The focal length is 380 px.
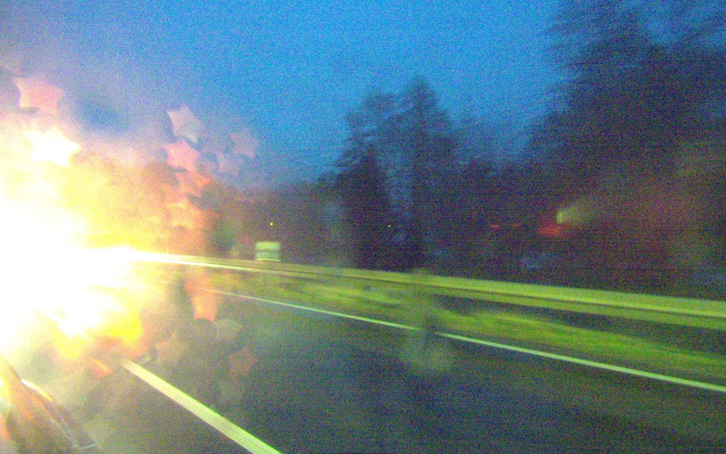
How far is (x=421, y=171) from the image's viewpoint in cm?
4724

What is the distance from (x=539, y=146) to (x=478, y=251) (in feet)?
68.8

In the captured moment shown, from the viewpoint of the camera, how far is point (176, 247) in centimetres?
4757

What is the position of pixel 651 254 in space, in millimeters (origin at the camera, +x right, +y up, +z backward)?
(28313, -2707, -36283)

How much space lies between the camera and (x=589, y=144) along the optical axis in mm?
24945

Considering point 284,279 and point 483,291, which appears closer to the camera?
point 284,279

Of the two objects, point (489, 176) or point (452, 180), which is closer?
point (489, 176)

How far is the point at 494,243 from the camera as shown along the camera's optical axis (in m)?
29.6

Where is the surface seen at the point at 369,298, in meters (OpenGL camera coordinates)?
(1.64, -9.26, -49.31)

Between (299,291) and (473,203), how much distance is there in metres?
21.9

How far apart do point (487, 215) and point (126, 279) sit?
26885mm

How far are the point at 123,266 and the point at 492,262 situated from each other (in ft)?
84.2

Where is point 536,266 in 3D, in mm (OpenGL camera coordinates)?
(16792, -3682, -35307)

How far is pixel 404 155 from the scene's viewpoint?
46774mm

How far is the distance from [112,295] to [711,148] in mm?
24698

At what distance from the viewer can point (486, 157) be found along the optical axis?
90.7ft

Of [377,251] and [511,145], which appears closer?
[511,145]

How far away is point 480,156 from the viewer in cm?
2886

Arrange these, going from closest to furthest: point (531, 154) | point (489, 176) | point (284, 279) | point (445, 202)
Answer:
point (284, 279), point (489, 176), point (445, 202), point (531, 154)

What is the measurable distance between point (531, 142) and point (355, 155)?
81.4 ft

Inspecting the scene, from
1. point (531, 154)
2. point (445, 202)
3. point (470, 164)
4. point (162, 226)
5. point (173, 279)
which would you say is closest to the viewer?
point (173, 279)

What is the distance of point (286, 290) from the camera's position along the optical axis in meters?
44.7

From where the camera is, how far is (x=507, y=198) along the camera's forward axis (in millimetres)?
34315
